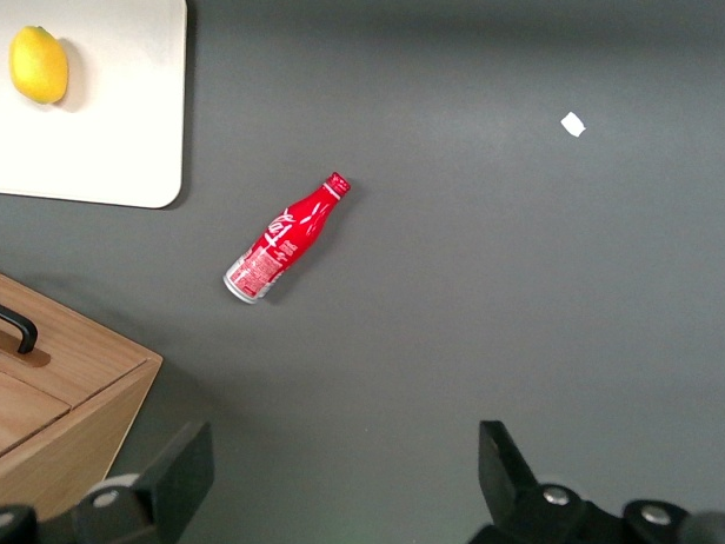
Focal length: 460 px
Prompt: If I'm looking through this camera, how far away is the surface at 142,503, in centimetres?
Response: 10.7 cm.

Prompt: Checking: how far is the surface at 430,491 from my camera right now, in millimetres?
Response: I'd say 625 mm.

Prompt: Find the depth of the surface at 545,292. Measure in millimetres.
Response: It's about 580 mm away.

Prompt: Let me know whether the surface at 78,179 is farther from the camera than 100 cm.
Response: No

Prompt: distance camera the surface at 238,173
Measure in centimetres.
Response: 56.4 cm.

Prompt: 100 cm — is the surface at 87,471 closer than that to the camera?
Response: Yes

